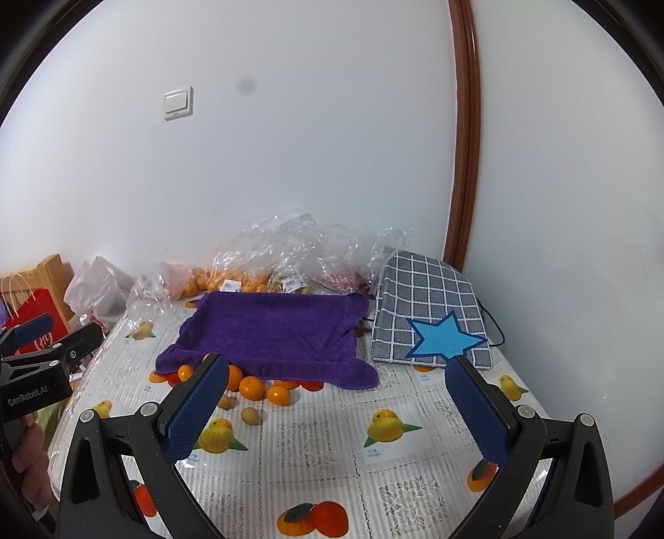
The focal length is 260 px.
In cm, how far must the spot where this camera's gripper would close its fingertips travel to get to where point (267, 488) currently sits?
25.8

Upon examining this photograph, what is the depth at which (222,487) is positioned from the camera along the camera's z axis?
0.22m

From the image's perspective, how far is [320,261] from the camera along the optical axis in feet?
2.07

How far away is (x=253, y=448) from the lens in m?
0.28

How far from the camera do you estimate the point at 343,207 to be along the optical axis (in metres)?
0.68

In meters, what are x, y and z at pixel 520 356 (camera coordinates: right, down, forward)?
(0.442, 0.179, 0.480)

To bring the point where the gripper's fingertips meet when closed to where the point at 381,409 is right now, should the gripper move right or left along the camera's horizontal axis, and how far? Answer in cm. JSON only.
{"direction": "right", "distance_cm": 6.6}

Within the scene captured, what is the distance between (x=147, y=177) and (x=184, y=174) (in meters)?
0.13

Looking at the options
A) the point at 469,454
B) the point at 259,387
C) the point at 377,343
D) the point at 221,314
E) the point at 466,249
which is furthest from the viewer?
the point at 466,249

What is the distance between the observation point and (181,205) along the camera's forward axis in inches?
23.53

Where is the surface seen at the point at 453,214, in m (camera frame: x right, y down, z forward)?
(0.355, -0.206, 0.704)

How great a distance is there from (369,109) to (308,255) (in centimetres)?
42.3

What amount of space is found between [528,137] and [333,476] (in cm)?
73.4

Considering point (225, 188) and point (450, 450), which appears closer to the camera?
point (450, 450)

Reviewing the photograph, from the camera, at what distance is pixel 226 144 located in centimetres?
54.5

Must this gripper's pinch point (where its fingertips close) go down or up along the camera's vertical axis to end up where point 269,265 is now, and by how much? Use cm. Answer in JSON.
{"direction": "up", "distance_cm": 7.8}

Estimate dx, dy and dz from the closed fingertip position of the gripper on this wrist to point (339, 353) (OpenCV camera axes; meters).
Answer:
(0.004, 0.089, 0.313)

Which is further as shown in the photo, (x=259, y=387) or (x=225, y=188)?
(x=225, y=188)

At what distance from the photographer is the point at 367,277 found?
22.94 inches

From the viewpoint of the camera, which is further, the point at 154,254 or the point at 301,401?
the point at 154,254

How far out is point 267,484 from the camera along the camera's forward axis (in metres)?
0.24

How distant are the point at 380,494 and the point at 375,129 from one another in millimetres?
752

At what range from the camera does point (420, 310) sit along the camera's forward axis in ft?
1.74

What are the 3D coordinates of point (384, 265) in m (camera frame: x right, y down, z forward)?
(0.108, -0.036, 0.568)

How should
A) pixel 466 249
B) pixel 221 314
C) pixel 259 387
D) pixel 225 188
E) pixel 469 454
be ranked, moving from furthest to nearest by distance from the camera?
pixel 466 249 → pixel 225 188 → pixel 221 314 → pixel 259 387 → pixel 469 454

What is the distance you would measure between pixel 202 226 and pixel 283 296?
1.082 ft

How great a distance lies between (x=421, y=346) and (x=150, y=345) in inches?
21.85
